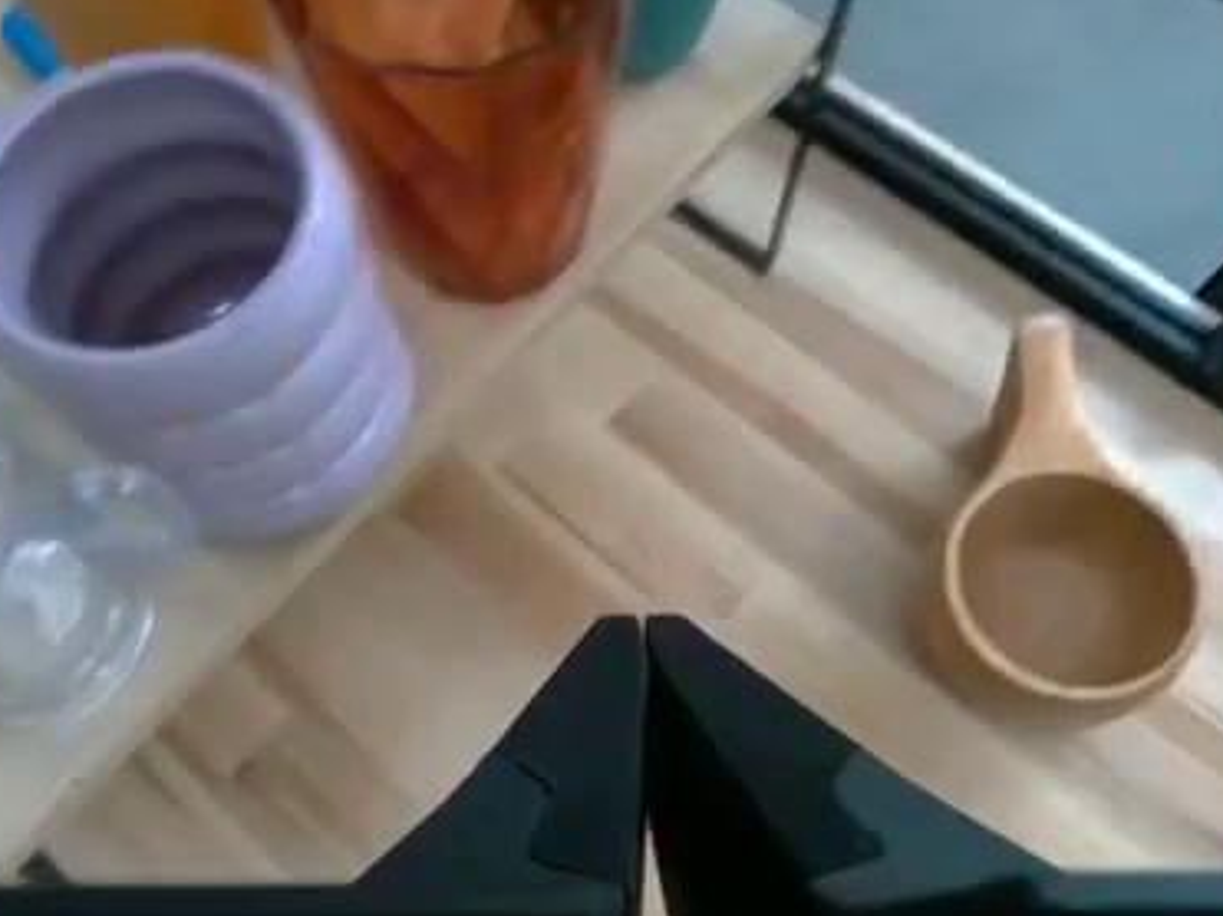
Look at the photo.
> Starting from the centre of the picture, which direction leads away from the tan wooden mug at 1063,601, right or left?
left
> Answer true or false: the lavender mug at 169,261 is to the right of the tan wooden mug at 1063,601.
false
